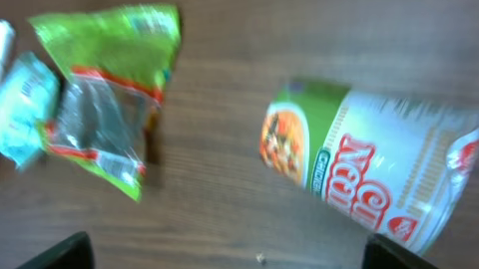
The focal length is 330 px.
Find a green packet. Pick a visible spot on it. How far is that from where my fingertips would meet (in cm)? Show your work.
Where the fingertips would meet: at (226, 251), depth: about 9.5 cm
Green packet: at (111, 47), depth: about 28.7 cm
Ahead = object depth - fingertip depth = 28.7 - 9.5 = 19.2 cm
Right of the fingertips: about -10.2 cm
Down from the fingertips: about -11.0 cm
Straight-line distance = sqrt(ahead^2 + right^2 + down^2) = sqrt(19.2^2 + (-10.2)^2 + (-11.0)^2) = 24.4 cm
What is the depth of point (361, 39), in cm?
24.1
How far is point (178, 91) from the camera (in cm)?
30.9
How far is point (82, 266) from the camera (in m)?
0.09
